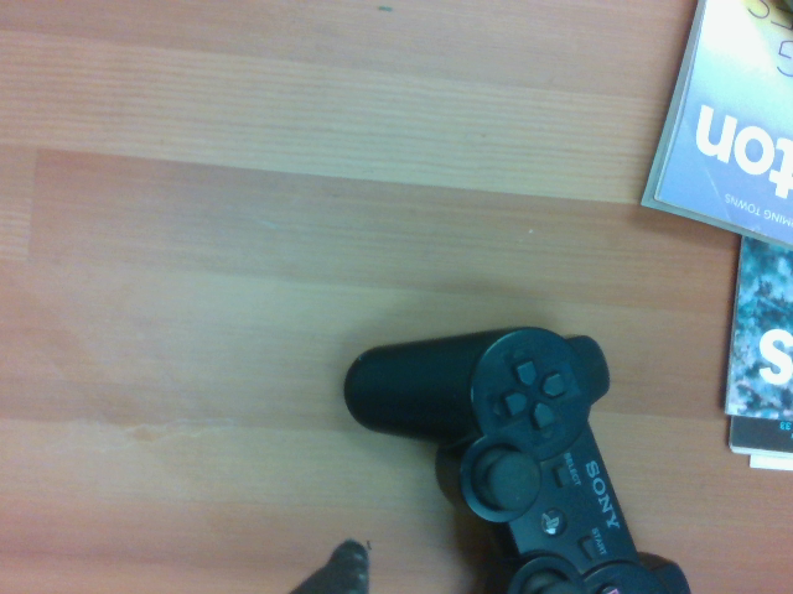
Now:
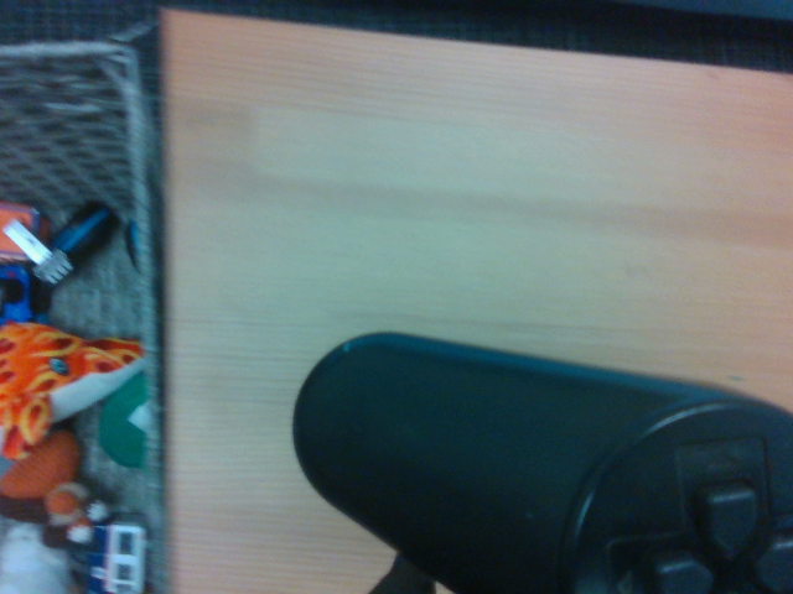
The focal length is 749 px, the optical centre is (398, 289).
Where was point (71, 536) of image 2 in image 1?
out of view
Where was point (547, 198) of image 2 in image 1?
out of view
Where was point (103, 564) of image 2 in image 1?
out of view
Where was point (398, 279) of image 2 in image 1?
out of view
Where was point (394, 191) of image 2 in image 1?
out of view
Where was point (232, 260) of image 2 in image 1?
out of view
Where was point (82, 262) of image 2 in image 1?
out of view
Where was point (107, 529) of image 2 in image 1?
out of view
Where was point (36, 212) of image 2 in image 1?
out of view
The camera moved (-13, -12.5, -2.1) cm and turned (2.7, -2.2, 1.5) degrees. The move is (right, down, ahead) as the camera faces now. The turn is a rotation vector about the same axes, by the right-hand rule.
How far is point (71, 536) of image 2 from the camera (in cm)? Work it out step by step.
Same point in image 1: out of view, so can't triangulate
Estimated depth ~ 63.7 cm
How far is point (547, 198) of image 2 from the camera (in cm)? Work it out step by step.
Same point in image 1: out of view, so can't triangulate
Estimated depth ~ 30.1 cm
